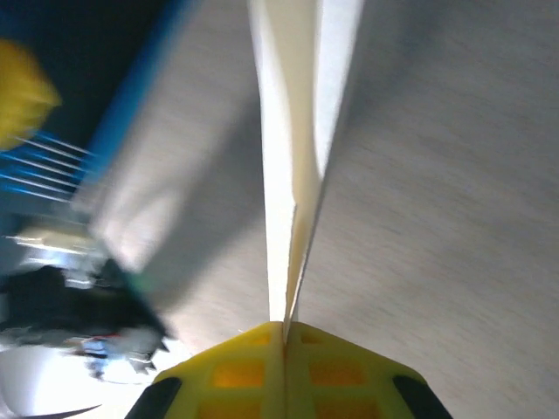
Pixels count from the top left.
Prompt: Looking at this photo, what's the depth of the spot at pixel (437,27) (centimeters)? Digits only.
Response: 34.0

Prompt: Along the viewing direction, how far away is the spot at pixel (484,329) (centimeters)? Digits only.
Response: 26.3

Prompt: From this vantage point, how far off is the spot at pixel (247,170) (centimeters)? Digits only.
Response: 43.0

